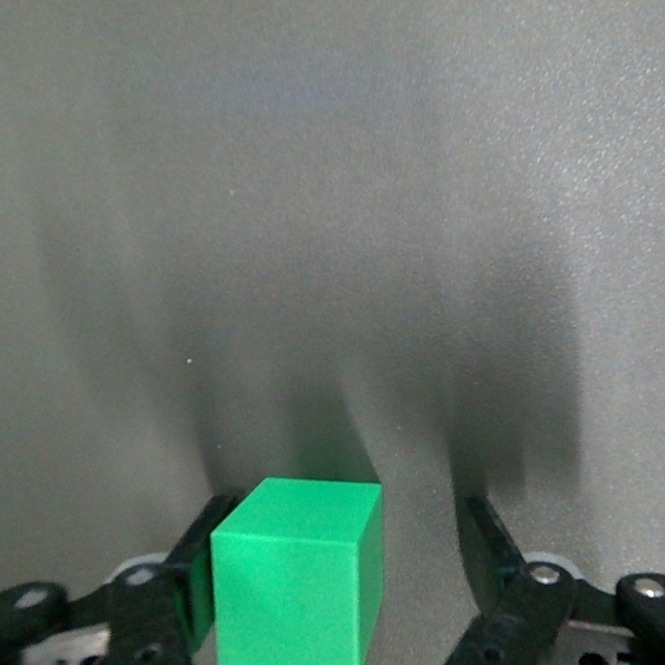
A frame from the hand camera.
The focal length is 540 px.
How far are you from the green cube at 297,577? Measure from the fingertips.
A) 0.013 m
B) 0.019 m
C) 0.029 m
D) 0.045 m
D
